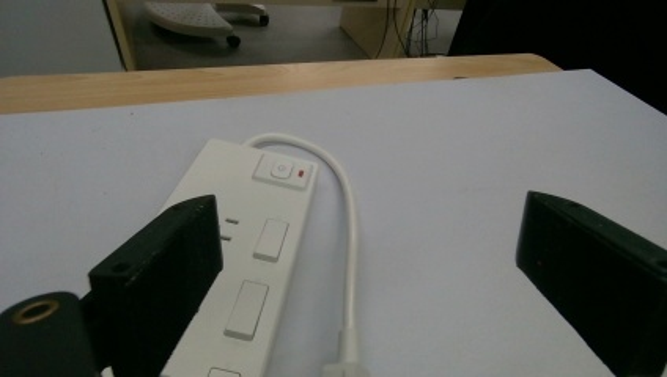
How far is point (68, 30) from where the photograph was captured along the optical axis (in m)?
1.10

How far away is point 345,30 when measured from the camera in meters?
1.93

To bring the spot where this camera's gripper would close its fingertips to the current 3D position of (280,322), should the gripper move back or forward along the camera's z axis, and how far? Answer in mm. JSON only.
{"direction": "forward", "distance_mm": 72}

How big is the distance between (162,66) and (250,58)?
14.88 inches

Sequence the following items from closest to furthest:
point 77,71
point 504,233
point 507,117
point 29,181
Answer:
point 29,181
point 504,233
point 507,117
point 77,71

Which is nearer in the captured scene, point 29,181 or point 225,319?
point 225,319

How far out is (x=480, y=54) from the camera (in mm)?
1291

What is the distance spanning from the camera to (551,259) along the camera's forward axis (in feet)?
0.27

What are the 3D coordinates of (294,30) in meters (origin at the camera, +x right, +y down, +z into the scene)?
(-0.213, -0.866, 1.860)

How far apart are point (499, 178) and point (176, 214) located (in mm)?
311

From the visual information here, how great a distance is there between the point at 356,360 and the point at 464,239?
144 mm

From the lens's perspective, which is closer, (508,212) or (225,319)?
(225,319)

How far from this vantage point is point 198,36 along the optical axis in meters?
1.63

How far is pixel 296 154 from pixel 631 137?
17.02 inches

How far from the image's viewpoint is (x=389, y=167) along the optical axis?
30.6cm

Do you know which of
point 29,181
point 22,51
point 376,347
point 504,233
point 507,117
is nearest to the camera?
point 376,347

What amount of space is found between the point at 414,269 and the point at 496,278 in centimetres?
6.1

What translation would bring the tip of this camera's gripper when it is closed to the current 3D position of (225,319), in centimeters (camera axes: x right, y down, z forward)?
(-6.3, 5.7, 5.4)

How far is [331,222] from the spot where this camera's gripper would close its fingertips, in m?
0.14

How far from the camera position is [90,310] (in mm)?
60

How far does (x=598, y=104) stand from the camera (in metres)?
0.48

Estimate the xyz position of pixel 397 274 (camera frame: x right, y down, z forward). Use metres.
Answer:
(0.043, 0.058, 0.232)

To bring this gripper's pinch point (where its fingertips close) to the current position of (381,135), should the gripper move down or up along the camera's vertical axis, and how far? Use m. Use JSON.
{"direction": "up", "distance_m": 0.060}

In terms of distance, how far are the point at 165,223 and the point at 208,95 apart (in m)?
0.32

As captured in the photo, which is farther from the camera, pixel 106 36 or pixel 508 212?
pixel 106 36

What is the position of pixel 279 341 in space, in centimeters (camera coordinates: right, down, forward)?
(-3.0, 8.5, 18.9)

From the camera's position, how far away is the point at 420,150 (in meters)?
0.33
